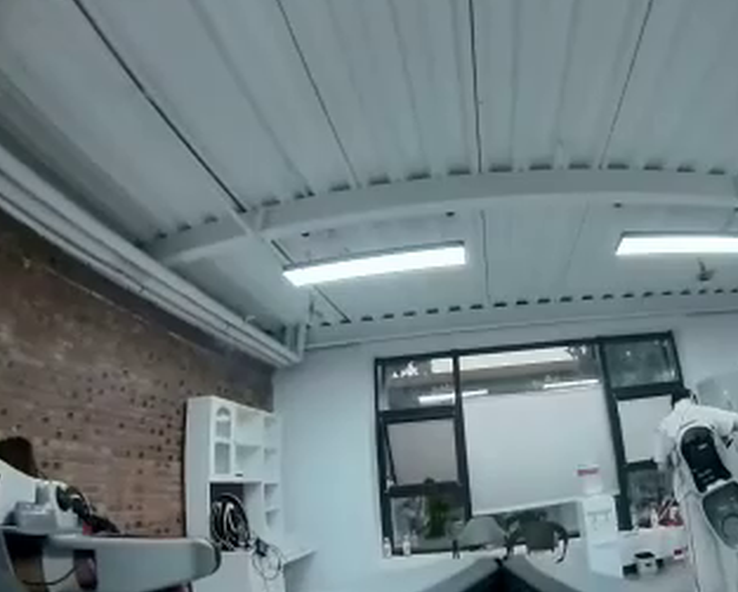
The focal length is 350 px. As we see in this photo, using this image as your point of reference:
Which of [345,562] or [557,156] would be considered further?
[345,562]

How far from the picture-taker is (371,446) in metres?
3.37

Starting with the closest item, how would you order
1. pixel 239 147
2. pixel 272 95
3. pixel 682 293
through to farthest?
pixel 272 95 < pixel 239 147 < pixel 682 293

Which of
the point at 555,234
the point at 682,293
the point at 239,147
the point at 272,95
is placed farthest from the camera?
the point at 682,293

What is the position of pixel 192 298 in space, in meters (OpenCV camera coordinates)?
(-1.240, -0.017, 2.598)

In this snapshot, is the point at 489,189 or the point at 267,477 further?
the point at 267,477

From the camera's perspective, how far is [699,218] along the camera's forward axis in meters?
1.85

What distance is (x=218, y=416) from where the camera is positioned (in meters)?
2.75

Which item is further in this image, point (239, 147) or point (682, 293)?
point (682, 293)

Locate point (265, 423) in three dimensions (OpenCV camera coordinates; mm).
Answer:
(-1010, 1128, 3297)

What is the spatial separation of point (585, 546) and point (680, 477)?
1.15 meters

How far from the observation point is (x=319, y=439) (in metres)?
3.56

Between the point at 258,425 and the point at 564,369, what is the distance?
3090 millimetres

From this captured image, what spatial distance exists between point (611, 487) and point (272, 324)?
3938mm

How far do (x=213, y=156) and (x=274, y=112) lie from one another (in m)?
0.47

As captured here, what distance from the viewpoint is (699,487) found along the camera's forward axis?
1.24 meters

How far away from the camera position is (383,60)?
1.49 metres

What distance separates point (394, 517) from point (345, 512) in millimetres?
509

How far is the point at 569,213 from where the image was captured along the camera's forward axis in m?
2.14

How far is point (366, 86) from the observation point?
161.2 centimetres

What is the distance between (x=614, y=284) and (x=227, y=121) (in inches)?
126.75

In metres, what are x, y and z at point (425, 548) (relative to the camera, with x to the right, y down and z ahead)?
(0.397, 2.447, 2.918)

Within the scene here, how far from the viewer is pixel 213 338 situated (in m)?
3.27
